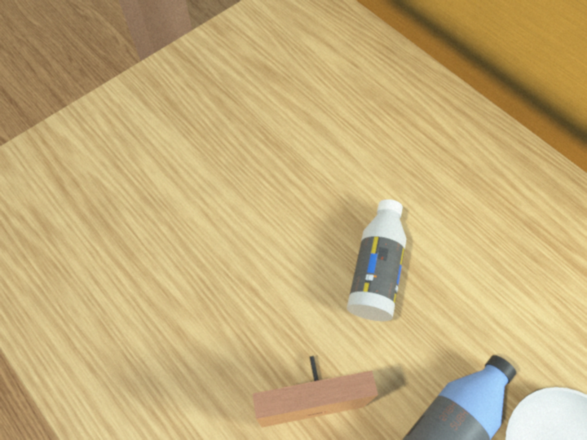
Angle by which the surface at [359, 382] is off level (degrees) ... 0
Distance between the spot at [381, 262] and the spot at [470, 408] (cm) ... 17.6
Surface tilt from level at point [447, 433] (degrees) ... 13
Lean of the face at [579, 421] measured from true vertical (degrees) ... 63
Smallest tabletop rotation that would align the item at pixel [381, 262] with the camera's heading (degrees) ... 14
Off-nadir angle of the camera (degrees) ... 26
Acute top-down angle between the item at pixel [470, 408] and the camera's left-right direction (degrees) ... 46
